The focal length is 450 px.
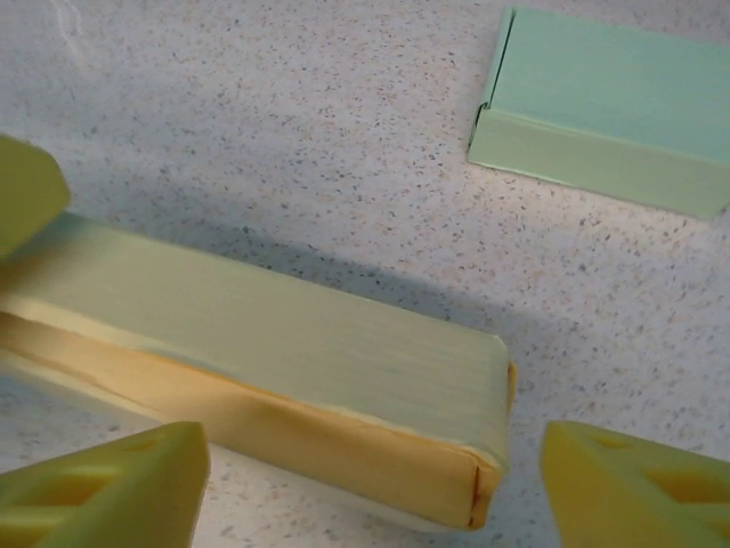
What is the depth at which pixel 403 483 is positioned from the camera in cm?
10.1

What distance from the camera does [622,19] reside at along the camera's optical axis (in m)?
0.355

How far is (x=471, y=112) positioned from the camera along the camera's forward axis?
11.93 inches

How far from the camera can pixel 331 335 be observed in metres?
0.113

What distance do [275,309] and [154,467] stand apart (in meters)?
0.051

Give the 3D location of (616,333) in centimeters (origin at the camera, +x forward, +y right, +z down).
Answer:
(22.7, 12.8, 2.8)

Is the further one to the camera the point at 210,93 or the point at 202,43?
the point at 202,43

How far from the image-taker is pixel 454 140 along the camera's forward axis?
11.43 inches

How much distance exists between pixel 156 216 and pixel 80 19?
21.6 centimetres

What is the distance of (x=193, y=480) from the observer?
0.089 m

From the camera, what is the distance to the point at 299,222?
0.848ft

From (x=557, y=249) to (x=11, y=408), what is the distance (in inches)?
11.33

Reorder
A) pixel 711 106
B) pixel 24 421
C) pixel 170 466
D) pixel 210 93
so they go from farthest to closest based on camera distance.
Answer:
pixel 210 93 → pixel 711 106 → pixel 24 421 → pixel 170 466

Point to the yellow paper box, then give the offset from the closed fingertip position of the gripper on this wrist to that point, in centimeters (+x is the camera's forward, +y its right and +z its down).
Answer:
(285,343), offset (1.8, -2.1, -1.9)

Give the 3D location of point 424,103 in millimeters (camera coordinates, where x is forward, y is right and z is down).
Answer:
(306, 40, -121)

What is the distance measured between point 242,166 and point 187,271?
0.171m

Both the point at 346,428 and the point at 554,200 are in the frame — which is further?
the point at 554,200

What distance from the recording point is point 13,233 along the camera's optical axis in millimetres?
102
